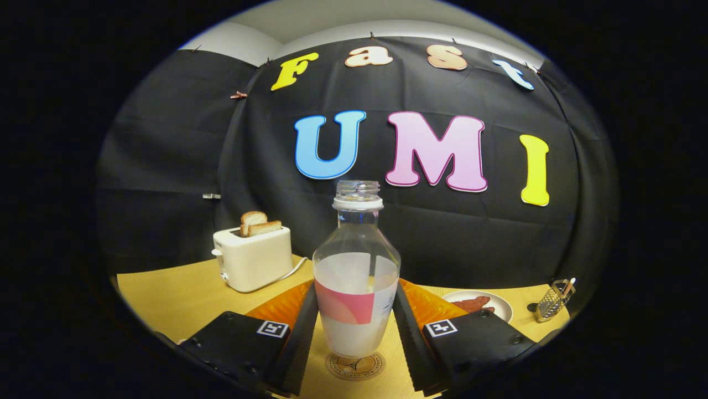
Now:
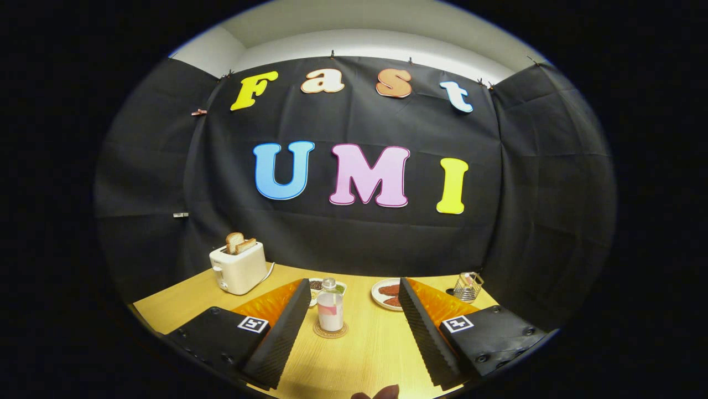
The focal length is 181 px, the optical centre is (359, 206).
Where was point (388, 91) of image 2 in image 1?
[442, 63]
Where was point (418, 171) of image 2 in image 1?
[497, 147]
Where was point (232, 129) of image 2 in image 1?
[272, 107]
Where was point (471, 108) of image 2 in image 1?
[532, 86]
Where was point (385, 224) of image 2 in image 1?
[458, 216]
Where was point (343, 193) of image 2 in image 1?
[404, 171]
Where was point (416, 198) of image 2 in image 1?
[495, 182]
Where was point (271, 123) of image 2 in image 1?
[315, 97]
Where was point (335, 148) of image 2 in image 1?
[392, 117]
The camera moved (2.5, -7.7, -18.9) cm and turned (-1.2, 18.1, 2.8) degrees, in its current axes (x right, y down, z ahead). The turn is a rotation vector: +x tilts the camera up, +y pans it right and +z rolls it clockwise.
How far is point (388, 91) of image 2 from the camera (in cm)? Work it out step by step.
Match in image 1: (442, 63)
Lens distortion: too large to triangulate
Depth ≈ 70.2 cm
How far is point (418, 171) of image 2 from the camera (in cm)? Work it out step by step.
Match in image 1: (497, 147)
Lens distortion: too large to triangulate
Depth ≈ 72.8 cm
